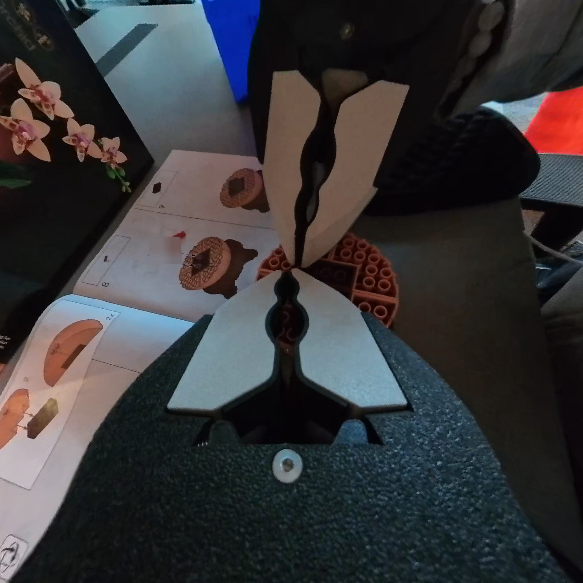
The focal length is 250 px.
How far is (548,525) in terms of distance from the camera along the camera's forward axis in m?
0.13

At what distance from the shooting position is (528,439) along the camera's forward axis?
149 mm

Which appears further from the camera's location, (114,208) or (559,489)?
(114,208)

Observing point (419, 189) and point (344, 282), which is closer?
point (344, 282)

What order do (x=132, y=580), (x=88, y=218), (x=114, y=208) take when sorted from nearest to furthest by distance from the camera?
(x=132, y=580), (x=88, y=218), (x=114, y=208)

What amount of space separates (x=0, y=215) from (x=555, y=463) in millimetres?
379

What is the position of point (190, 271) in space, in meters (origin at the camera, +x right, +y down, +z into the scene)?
(-0.088, -0.018, 0.220)

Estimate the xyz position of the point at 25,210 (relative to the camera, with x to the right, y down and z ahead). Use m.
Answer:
(-0.197, -0.060, 0.185)

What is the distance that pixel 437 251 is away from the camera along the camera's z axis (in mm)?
210

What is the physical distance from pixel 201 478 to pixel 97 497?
0.069ft

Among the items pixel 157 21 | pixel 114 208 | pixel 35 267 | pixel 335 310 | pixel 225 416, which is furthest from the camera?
pixel 157 21

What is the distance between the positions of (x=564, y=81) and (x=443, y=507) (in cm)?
30.2

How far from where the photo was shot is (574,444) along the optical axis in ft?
0.62

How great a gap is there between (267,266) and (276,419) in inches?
3.88

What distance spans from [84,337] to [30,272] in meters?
0.07

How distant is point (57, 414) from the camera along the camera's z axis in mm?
173

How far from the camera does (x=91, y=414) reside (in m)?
0.17

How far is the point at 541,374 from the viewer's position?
164 millimetres

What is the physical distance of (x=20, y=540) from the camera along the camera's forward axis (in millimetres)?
145

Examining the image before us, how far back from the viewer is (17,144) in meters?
0.17

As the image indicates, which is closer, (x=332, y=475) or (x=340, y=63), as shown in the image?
(x=332, y=475)

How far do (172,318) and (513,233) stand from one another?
0.29 m

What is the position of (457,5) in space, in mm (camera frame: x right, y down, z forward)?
(63, -108, 96)
